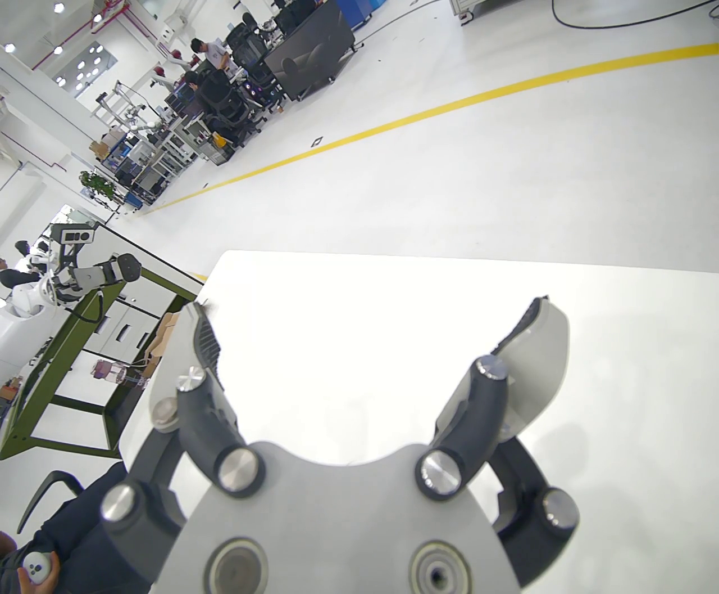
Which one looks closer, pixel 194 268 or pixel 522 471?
pixel 522 471

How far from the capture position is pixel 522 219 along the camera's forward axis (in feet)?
3.302

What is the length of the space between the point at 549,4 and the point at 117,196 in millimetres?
5945

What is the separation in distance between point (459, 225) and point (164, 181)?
500.7 centimetres

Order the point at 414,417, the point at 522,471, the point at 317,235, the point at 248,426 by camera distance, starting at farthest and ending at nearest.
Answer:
1. the point at 317,235
2. the point at 248,426
3. the point at 414,417
4. the point at 522,471

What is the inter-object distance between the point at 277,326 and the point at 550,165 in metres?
1.241

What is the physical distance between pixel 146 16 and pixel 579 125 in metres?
7.912

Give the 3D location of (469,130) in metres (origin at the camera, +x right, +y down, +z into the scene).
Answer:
(0.666, -0.821, 1.437)

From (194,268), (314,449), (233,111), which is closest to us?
(314,449)

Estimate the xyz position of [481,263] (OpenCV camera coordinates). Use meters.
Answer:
(0.170, -0.020, 0.339)

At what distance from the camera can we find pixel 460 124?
1.508 m

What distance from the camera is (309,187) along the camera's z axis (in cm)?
211.0

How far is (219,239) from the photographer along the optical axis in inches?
100.48

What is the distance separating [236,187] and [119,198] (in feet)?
9.394

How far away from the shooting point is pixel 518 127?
1.247 metres

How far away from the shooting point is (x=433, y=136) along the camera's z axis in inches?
62.53

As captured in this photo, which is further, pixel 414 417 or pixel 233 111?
pixel 233 111

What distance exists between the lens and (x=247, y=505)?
0.050 metres

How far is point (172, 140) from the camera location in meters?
4.065

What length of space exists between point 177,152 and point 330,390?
17.211ft

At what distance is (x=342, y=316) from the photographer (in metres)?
0.432

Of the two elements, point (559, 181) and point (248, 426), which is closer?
point (248, 426)

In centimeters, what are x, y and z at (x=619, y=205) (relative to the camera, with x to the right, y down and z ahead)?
(91.2, -24.4, 81.9)
